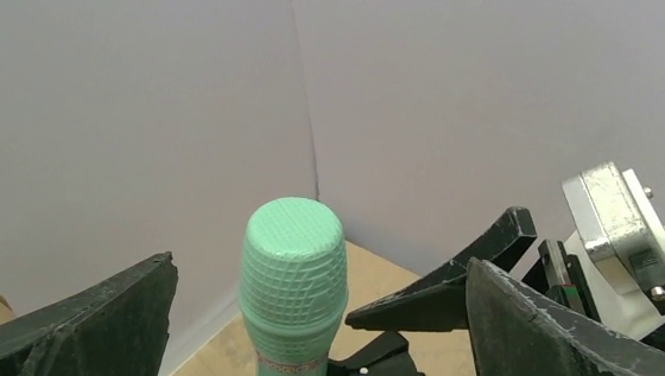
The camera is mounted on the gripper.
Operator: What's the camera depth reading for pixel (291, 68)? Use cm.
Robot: 67.6
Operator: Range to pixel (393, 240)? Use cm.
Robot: 77.3
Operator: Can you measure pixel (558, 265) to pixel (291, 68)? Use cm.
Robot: 50.8
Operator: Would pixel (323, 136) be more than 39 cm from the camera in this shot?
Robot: yes
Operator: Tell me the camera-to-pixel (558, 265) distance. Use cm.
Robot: 23.5
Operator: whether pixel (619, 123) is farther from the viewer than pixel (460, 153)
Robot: no
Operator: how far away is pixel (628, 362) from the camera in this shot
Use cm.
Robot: 7.6
